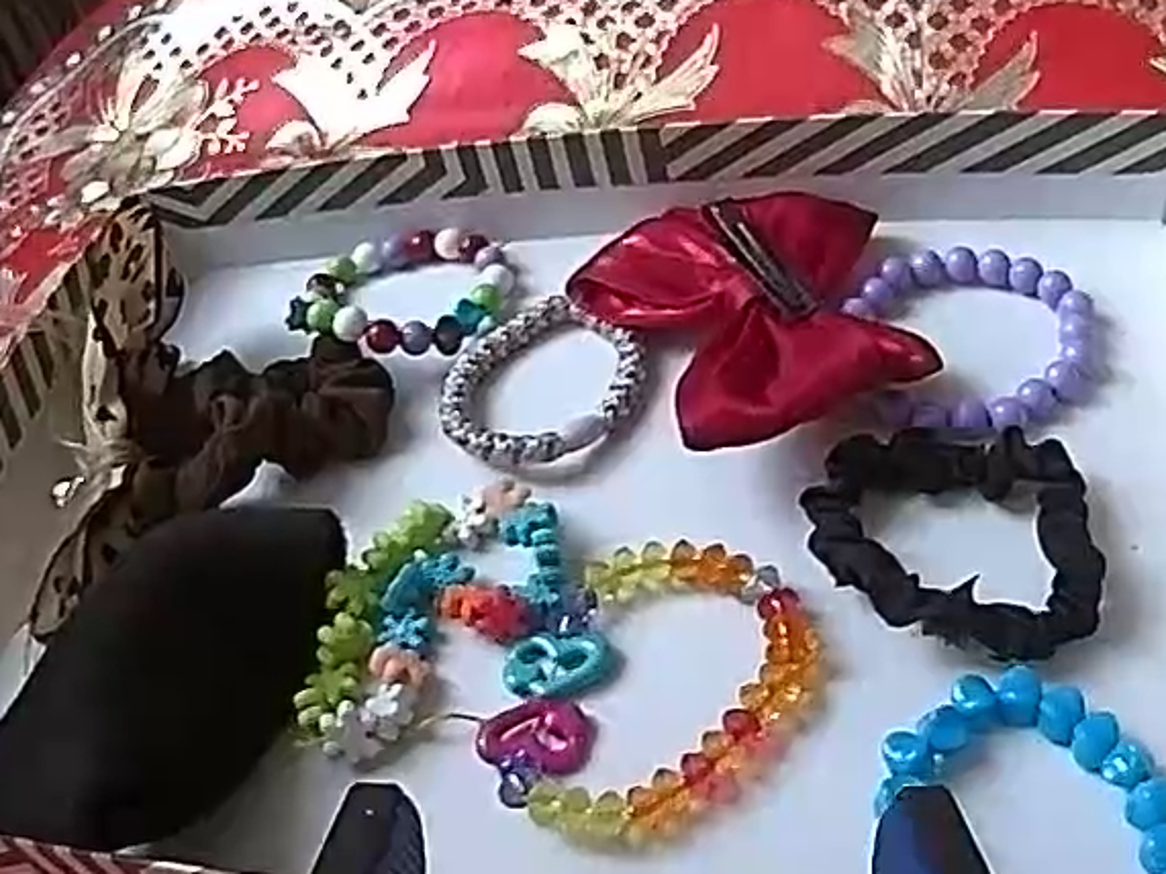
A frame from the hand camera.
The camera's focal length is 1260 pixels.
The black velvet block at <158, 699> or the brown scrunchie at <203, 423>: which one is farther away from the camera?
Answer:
the brown scrunchie
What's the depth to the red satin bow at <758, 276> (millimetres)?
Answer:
around 306mm
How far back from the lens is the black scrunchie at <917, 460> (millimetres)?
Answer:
around 280mm
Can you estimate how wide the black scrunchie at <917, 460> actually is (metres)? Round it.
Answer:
around 0.06m
